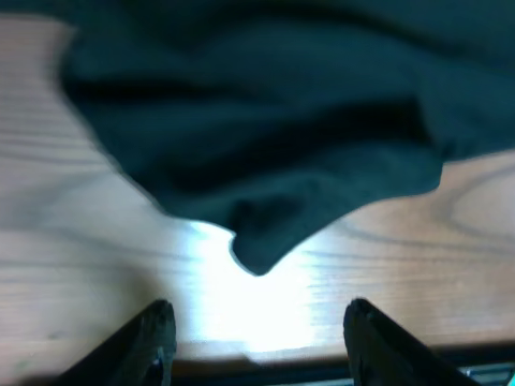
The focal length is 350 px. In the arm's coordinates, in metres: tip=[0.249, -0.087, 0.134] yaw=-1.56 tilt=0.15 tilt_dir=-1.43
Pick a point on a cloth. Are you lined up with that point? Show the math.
Cloth: pixel (283, 112)
Spot straight below the gripper: (226, 150)
Error right in the picture ≈ 0.037 m
Error up in the picture ≈ 0.025 m
Picture right, in the arm's axes = (cos(yaw), sin(yaw)) = (cos(-1.56), sin(-1.56)) = (0.011, -1.000)
Picture up, in the arm's axes = (-sin(yaw), cos(yaw)) = (1.000, 0.011)
Move = error right × picture right + error up × picture up = 0.037 × (0.011, -1.000) + 0.025 × (1.000, 0.011) = (0.025, -0.037) m
Goal = tip + move = (0.249, -0.087) + (0.025, -0.037) = (0.274, -0.124) m
Length of the move = √(0.025² + (-0.037)²) = 0.045 m
Lined up (within 0.02 m)? 0.045 ≥ 0.02, so no
